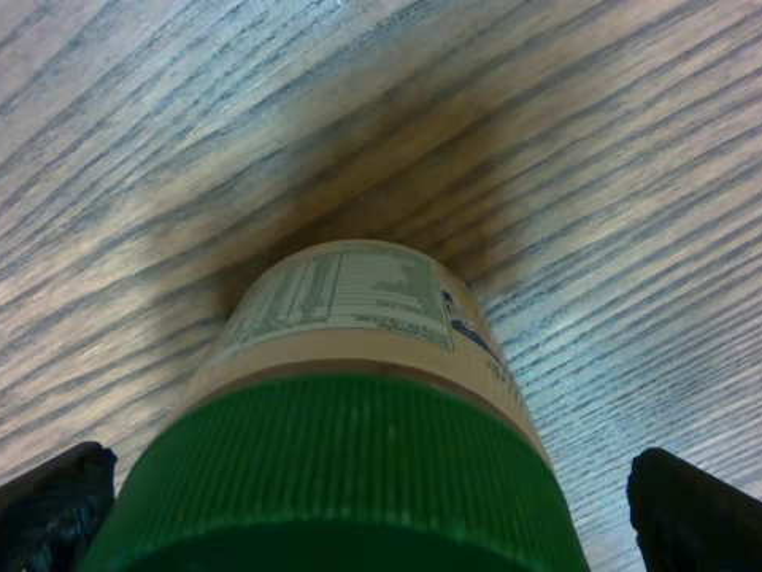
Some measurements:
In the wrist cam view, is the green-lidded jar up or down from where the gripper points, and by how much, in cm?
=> 2.9 centimetres up
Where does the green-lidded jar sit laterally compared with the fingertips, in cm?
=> 0.4 centimetres to the left
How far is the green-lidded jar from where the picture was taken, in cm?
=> 5.9 centimetres
